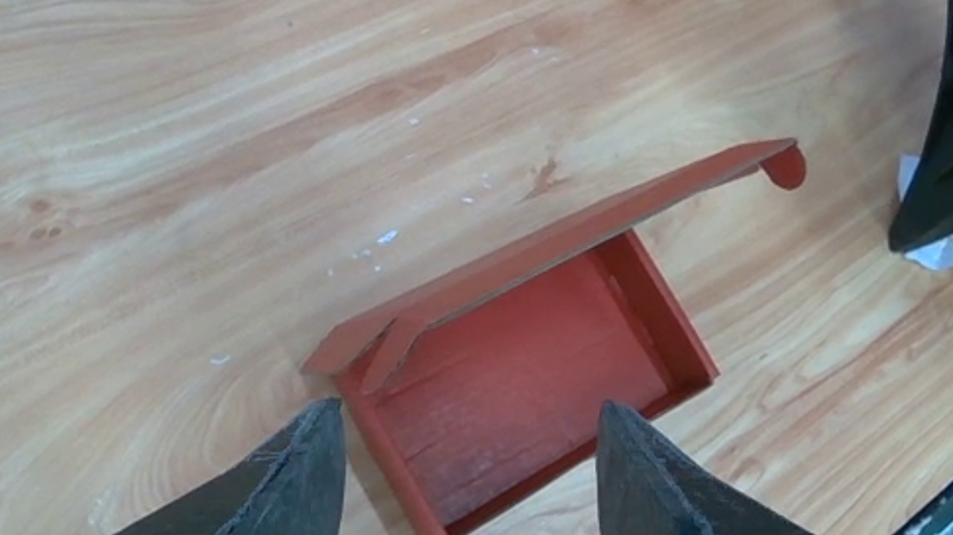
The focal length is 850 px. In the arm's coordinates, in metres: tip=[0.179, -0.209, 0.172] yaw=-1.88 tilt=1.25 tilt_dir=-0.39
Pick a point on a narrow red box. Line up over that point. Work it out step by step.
Narrow red box: pixel (476, 368)
Where the gripper would land: (358, 520)
Error right in the image ≈ 0.041 m
Error up in the image ≈ 0.058 m
Image right, in the arm's axes = (cos(yaw), sin(yaw)) = (cos(-1.88), sin(-1.88)) = (-0.304, -0.953)
Image up, in the arm's axes = (-sin(yaw), cos(yaw)) = (0.953, -0.304)
Move = error right × image right + error up × image up = 0.041 × (-0.304, -0.953) + 0.058 × (0.953, -0.304) = (0.043, -0.057) m
Goal = tip + move = (0.179, -0.209) + (0.043, -0.057) = (0.222, -0.266) m
Distance to move = √(0.043² + (-0.057)²) = 0.071 m
Lined up already (within 0.02 m)? 0.071 ≥ 0.02, so no
